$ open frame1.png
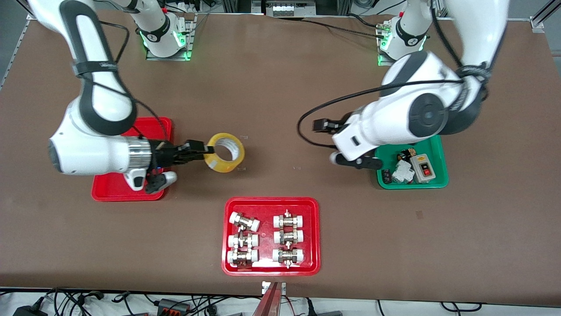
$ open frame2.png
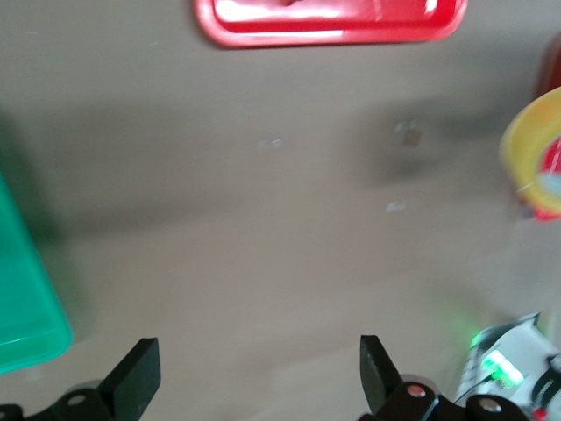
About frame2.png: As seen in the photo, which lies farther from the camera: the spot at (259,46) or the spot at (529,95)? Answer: the spot at (529,95)
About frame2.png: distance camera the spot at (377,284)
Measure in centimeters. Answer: about 62.4 cm
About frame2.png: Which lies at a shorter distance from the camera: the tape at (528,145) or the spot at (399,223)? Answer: the tape at (528,145)
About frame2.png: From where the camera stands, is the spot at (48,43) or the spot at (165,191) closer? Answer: the spot at (48,43)
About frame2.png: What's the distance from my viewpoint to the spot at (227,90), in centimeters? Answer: about 41.0 cm
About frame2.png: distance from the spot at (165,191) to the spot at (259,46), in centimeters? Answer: about 21.2 cm
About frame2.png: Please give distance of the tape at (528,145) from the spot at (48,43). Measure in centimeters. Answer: about 50.1 cm
